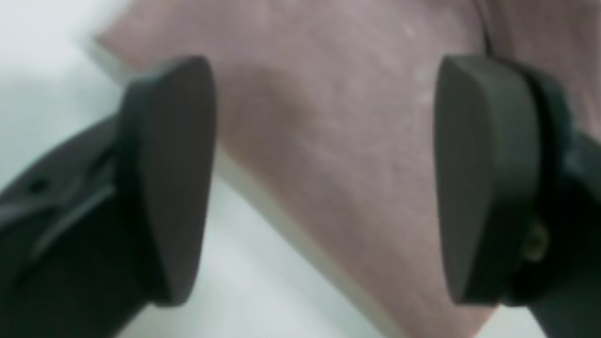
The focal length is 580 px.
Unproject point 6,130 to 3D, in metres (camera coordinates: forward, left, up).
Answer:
(0.189, 0.092, 0.013)

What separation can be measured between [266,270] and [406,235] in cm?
4.8

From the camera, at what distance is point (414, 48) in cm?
19.3

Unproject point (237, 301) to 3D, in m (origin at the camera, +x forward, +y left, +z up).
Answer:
(0.196, 0.020, -0.043)

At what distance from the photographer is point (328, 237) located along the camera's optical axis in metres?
0.196

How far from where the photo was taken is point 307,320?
0.656 feet

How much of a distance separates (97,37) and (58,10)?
0.015 metres

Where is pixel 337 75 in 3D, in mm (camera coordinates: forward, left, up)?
(192, -13, 32)

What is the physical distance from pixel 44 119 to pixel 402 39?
11.9 centimetres

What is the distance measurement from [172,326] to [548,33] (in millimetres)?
156

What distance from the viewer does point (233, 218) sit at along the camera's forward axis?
193 mm

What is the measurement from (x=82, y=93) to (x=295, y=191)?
0.075 metres

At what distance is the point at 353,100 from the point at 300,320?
76mm

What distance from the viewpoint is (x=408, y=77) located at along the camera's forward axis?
19.2cm

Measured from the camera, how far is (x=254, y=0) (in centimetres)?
19.0

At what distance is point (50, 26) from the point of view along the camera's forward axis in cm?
18.8

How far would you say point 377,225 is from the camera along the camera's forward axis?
0.640 ft

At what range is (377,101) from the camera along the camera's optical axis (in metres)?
0.192
